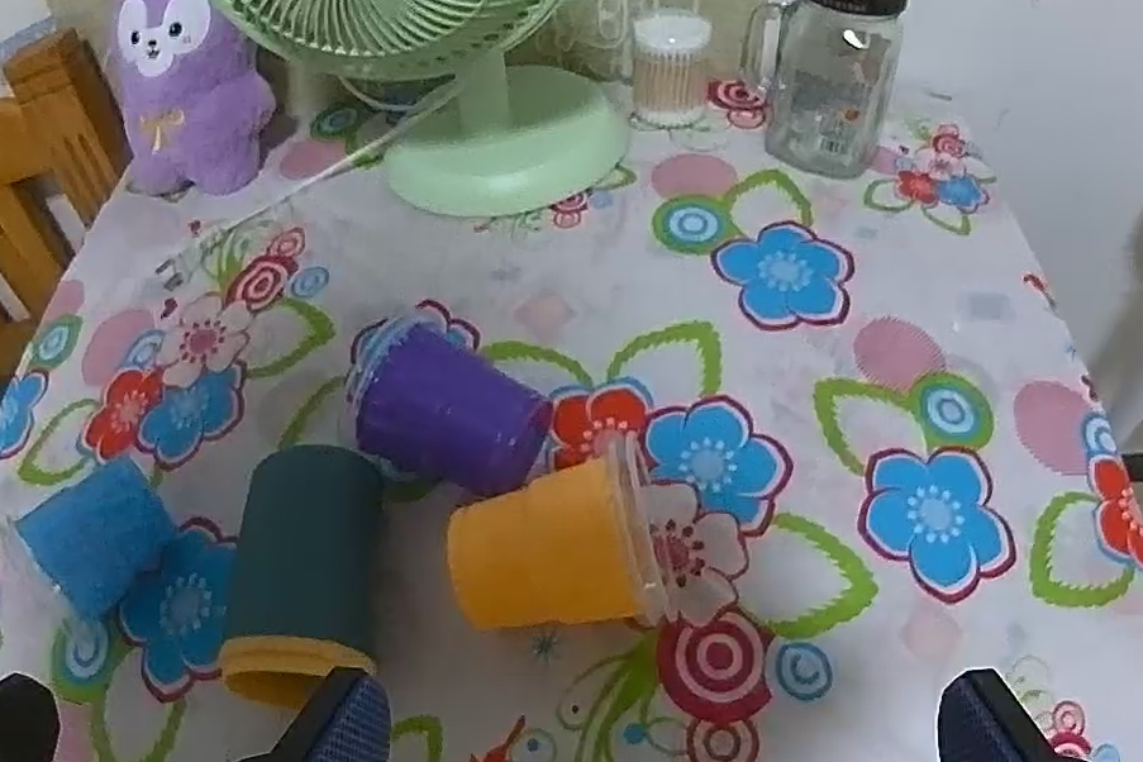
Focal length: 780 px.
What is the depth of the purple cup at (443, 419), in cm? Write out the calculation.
Real size ≈ 6.1 cm
Edge pixels: (414, 475), (477, 356)
Apparent size = sqrt((477 - 414)^2 + (475 - 356)^2) = 135 px
Distance from the camera = focal length * real size / apparent size = 780 * 6.1 / 135 = 35.2 cm
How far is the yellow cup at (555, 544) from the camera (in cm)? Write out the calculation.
Real size ≈ 8.1 cm
Edge pixels: (448, 567), (647, 525)
Apparent size = sqrt((647 - 448)^2 + (567 - 525)^2) = 203 px
Distance from the camera = focal length * real size / apparent size = 780 * 8.1 / 203 = 31.1 cm
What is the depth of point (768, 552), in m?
0.354
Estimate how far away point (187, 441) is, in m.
0.384
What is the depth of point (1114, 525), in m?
0.362
